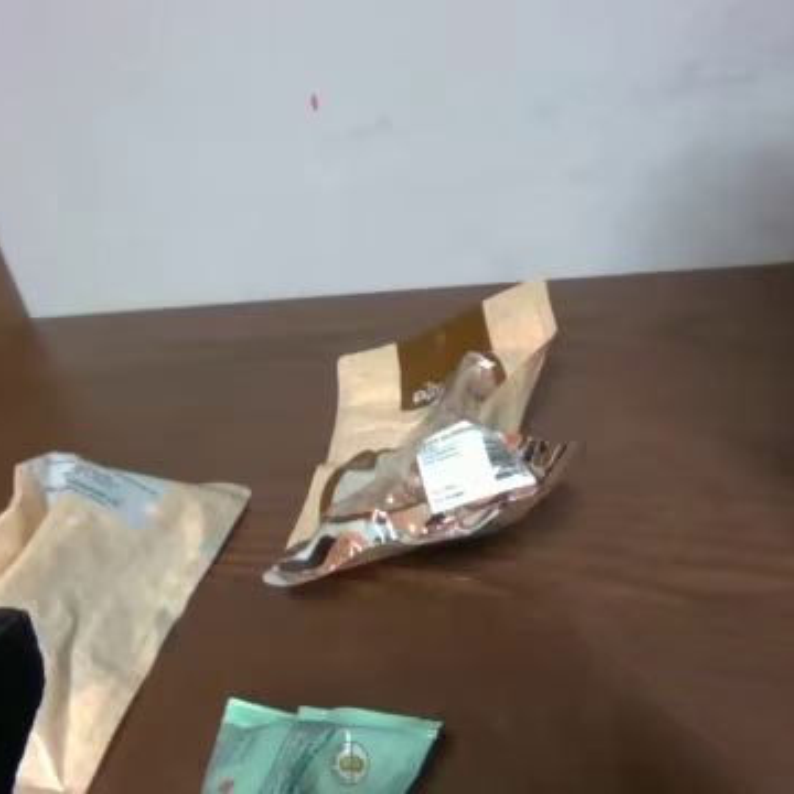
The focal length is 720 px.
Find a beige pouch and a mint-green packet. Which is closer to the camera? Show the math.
Beige pouch: pixel (93, 554), depth ≈ 34.8 cm
Mint-green packet: pixel (318, 750), depth ≈ 23.2 cm
Depths: 23.2 < 34.8
Answer: mint-green packet
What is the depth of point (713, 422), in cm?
40.7
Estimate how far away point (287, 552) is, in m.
0.36
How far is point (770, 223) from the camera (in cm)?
55.6
